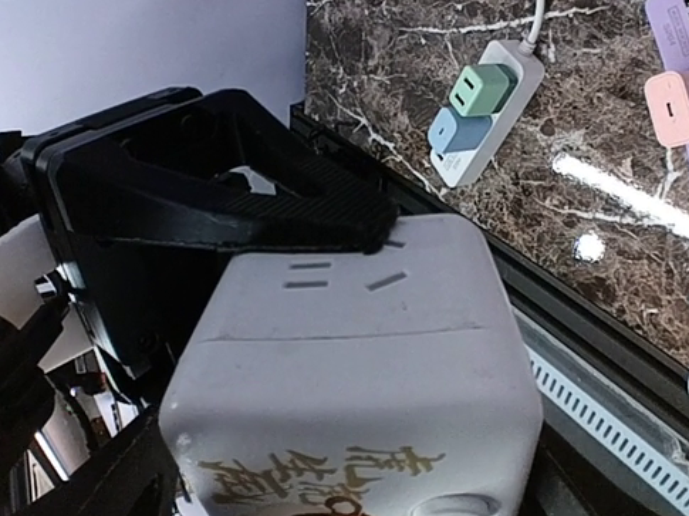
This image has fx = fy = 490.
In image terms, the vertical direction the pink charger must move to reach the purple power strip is up.
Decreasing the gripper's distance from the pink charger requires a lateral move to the right.
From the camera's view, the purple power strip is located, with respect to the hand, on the right.
